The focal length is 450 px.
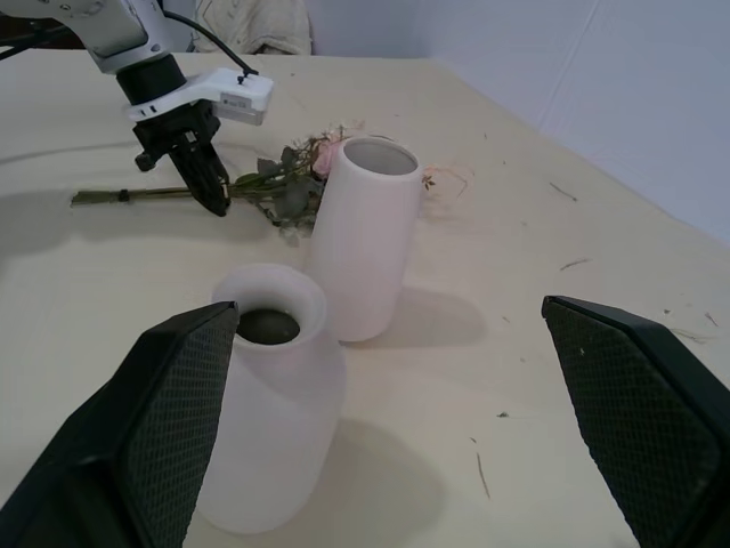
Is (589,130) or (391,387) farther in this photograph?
(589,130)

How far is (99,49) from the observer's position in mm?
309

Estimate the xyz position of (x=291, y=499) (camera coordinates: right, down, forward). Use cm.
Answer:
(-3.3, 10.9, 21.6)

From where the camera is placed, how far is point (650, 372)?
0.221ft

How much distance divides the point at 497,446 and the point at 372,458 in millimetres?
84

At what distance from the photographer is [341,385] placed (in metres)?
0.20

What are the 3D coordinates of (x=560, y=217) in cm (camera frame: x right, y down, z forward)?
(24.0, -6.6, 53.3)

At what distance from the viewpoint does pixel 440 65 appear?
2.883ft

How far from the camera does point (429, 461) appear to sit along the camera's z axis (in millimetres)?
271

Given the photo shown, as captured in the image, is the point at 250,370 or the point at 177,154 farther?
the point at 177,154

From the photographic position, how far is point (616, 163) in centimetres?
64.7

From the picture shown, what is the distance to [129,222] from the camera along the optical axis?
15.26 inches

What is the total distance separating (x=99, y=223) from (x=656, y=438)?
41.7 cm

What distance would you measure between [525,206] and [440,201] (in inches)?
4.41

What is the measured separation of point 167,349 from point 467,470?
24.7 centimetres

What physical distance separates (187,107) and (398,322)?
0.23 meters

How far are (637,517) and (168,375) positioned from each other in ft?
0.25

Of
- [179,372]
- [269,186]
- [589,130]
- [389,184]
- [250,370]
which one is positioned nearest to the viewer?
[179,372]

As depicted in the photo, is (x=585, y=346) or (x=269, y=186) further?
(x=269, y=186)

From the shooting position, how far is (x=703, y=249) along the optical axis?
1.782 ft

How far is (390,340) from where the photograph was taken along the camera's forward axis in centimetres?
33.8

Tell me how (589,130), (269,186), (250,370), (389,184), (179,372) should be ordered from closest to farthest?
(179,372) < (250,370) < (389,184) < (269,186) < (589,130)

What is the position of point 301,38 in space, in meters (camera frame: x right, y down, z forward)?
(-0.147, -0.606, 1.151)
